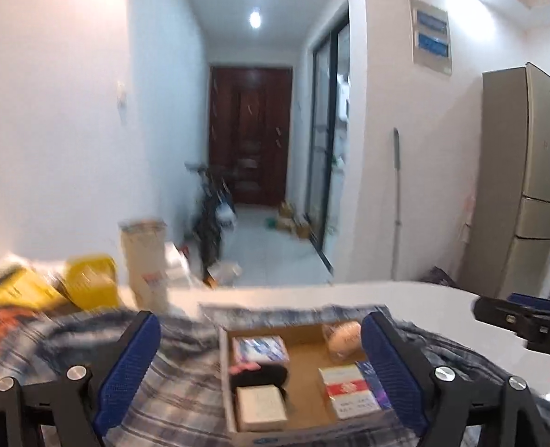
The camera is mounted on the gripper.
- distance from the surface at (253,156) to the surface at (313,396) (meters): 4.0
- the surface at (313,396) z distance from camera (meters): 0.3
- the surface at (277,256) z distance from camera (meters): 2.7
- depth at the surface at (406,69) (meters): 1.4
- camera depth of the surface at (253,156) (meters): 4.1
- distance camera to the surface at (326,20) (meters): 2.1
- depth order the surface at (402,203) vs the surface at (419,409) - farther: surface at (402,203)
